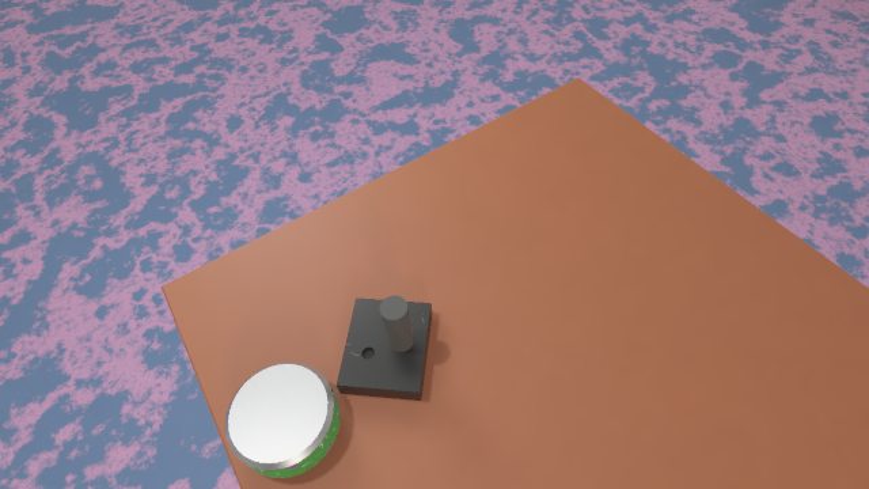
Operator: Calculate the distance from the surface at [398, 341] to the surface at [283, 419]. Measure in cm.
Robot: 11
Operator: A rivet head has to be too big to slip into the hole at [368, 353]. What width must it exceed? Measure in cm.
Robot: 1
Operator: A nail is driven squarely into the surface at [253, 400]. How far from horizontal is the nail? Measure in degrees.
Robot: 90
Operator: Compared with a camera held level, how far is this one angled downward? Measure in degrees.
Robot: 54
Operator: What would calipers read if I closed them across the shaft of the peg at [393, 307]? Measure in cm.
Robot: 2
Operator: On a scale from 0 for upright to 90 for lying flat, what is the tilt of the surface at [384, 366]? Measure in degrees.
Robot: 90
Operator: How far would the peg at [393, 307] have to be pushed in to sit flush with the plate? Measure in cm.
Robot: 6
